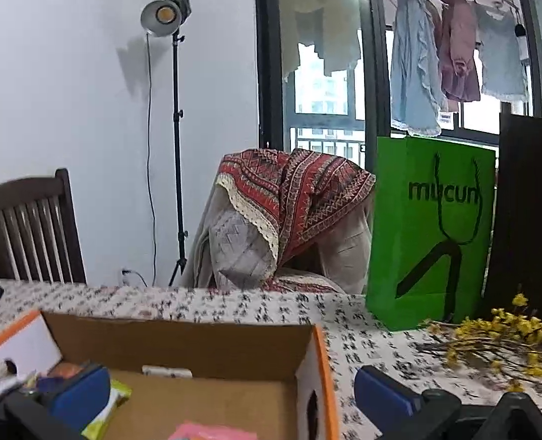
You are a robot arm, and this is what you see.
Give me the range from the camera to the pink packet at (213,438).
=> I'd estimate 242 millimeters.
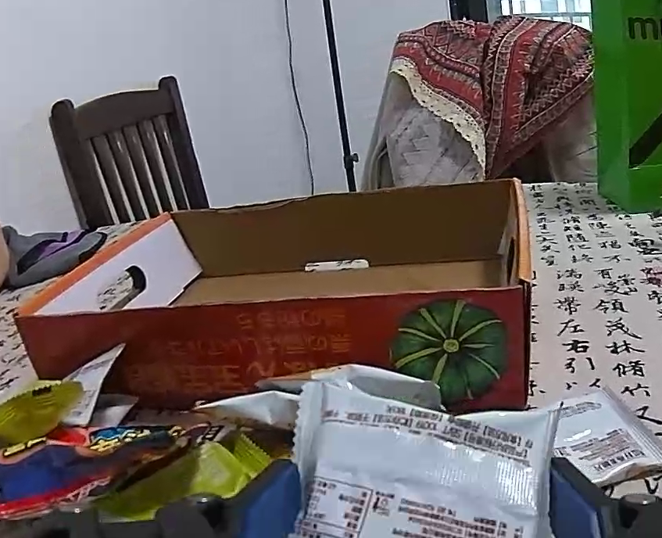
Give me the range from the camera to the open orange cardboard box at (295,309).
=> I'd estimate 285 millimeters.
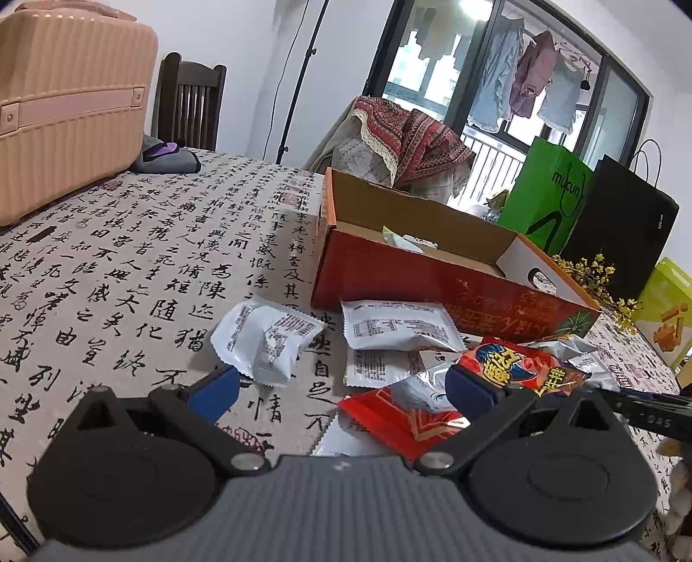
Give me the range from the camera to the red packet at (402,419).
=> I'd estimate 149 millimeters.
